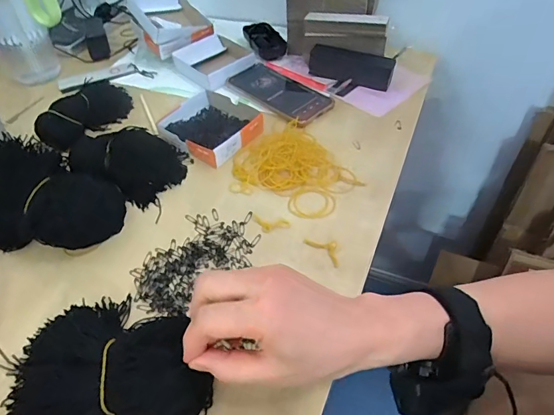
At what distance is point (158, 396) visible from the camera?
29.9cm

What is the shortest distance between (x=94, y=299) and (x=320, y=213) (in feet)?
0.83

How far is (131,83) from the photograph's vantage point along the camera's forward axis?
2.260ft

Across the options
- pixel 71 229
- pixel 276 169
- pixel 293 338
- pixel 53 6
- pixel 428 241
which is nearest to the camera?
pixel 293 338

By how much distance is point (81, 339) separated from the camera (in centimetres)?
32.8

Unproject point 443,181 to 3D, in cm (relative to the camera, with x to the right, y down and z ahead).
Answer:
(37.6, -5.8, 93.7)

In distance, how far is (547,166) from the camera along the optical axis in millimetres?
713

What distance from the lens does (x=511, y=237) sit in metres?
0.83

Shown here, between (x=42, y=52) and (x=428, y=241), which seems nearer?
(x=42, y=52)

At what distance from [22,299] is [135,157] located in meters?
0.20

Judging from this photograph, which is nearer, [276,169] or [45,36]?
[276,169]

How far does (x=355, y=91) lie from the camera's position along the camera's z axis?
0.63 meters

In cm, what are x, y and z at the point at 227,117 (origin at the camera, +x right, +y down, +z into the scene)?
(-7.5, -13.4, 60.9)

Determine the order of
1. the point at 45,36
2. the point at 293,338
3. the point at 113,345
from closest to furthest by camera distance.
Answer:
the point at 293,338, the point at 113,345, the point at 45,36

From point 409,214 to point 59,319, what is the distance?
0.82 meters

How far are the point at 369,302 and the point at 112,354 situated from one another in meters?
0.20

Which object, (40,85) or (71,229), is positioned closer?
(71,229)

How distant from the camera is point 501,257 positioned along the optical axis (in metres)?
0.84

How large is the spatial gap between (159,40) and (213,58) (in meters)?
0.10

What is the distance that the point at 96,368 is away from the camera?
0.31 metres

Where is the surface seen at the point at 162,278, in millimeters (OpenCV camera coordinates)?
(-115, 72, 409)

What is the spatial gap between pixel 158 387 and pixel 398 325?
18.0 cm

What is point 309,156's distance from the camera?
0.52 meters
